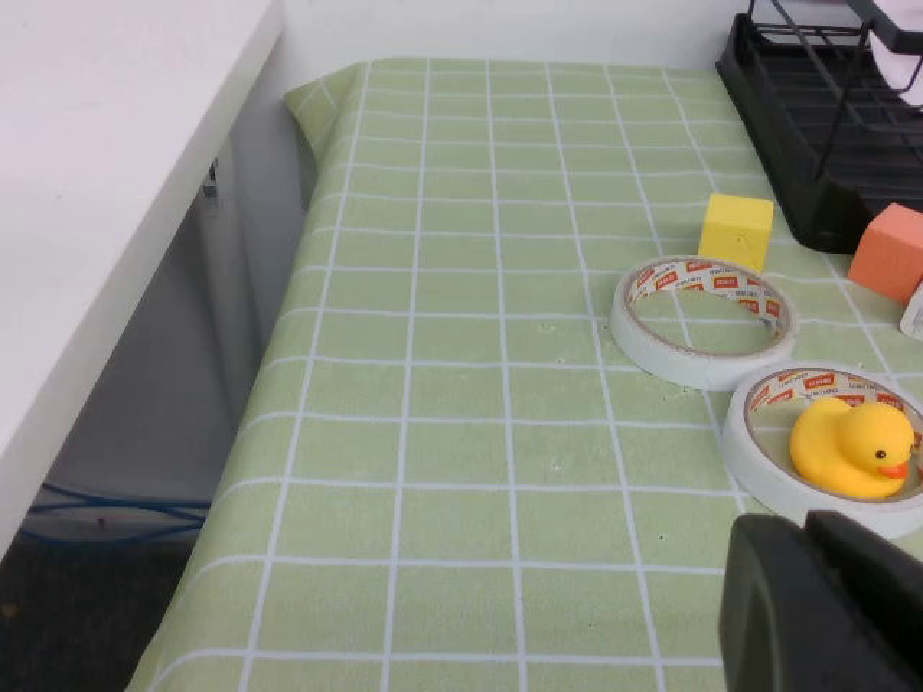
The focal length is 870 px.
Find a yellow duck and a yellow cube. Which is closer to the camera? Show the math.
Yellow duck: at (851, 451), depth ≈ 36.2 cm
Yellow cube: at (736, 229), depth ≈ 47.5 cm
Depths: 36.2 < 47.5
Closer to the camera: yellow duck
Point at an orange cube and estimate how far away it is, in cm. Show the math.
Position in the image: (893, 253)
Endpoints: (877, 291), (912, 211)
Span in pixels = √((912 − 877)² + (291 − 211)²) = 87 px
Actual span ≈ 4.8 cm
Distance from the camera = focal length × actual span ÷ span in pixels = 870 × 4.8 ÷ 87 = 48.0 cm
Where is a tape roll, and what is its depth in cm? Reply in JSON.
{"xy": [772, 462], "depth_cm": 36.9}
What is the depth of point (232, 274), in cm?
80.1
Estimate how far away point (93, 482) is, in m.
1.009
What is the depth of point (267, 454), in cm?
38.6
